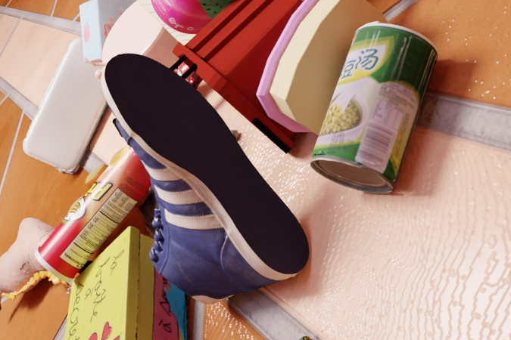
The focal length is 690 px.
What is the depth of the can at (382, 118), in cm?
54.3
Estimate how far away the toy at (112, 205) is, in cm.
83.5
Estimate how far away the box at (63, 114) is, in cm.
113.4
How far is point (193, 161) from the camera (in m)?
0.569
